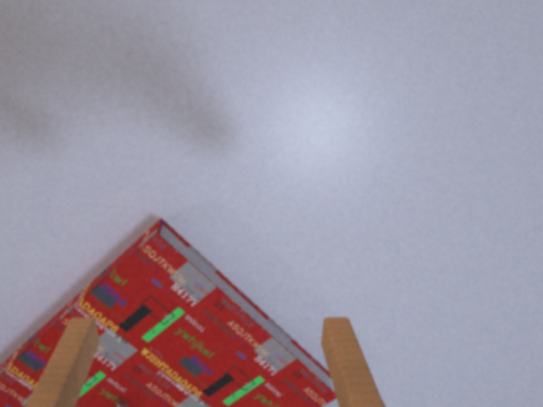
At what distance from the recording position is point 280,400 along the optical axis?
0.863 ft

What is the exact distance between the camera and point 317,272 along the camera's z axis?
0.25m

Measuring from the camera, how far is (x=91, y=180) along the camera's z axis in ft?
0.73

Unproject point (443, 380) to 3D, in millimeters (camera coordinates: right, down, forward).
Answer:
(107, 112, 291)

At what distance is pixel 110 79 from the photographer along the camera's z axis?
0.20 meters

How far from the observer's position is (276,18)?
20.3 cm

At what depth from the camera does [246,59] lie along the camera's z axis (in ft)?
0.68

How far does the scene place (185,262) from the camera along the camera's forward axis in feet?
0.73

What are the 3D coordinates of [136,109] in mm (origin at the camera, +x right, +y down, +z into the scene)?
(-65, -44, 211)

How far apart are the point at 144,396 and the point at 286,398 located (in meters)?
0.09

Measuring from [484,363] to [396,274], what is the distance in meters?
0.09

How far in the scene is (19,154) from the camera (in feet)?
0.70
